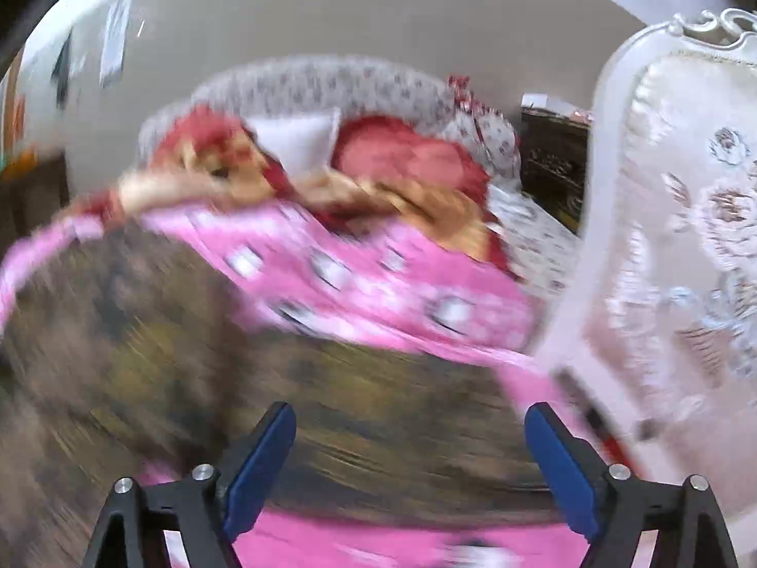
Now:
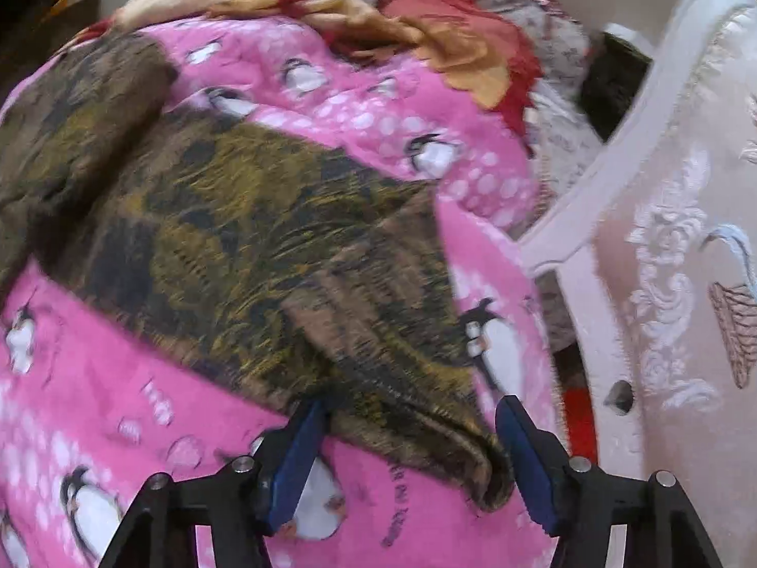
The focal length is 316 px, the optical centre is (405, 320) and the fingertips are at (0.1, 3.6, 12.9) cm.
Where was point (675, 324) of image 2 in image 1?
[661, 370]
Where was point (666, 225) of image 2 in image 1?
[633, 307]
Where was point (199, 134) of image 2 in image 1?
[297, 354]
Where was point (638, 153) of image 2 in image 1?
[598, 261]
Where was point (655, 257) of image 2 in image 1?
[632, 332]
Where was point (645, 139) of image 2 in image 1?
[600, 247]
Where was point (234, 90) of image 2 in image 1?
[290, 300]
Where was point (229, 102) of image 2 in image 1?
[294, 315]
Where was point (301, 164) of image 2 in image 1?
[398, 369]
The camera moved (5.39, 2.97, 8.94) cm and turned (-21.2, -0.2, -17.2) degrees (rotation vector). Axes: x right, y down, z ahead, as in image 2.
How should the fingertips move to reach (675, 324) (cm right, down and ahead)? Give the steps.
Match in image 1: (661, 370)
Lens distortion: large, but it mostly cancels out here
Without the rotation = (661, 370) rotated by (21.2, 0.2, 17.2) degrees = (646, 326)
Parallax in x = 646 - 675 = -29 px
Pixels from centre = 646 - 405 = 241 px
Depth = (focal length × move right - pixels from centre × move ahead) / parallax = (316 × 5.39 - 241 × 8.94) / (-29) = (1703.24 - 2154.54) / (-29) = -451.3 / (-29) = 15.6 cm
Right of the camera ≈ 18.3 cm
Down from the camera ≈ 0.3 cm
From the fingertips = (right, down, depth) - fingertips = (18.3, 0.3, 15.6) - (0.1, 3.6, 12.9) = (18.2, -3.3, 2.7) cm
If I closed now, would that point be between the fingertips? no
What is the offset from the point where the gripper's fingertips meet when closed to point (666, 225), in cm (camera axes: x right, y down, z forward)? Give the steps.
Match in image 1: (633, 307)
Lens distortion: too large to triangulate
Estimated depth ≈ 15.7 cm
Right of the camera ≈ 18.2 cm
Down from the camera ≈ -6.6 cm
From the fingertips = (right, down, depth) - fingertips = (18.2, -6.6, 15.7) - (0.1, 3.6, 12.9) = (18.1, -10.2, 2.8) cm
If I closed now, would that point be between the fingertips? no
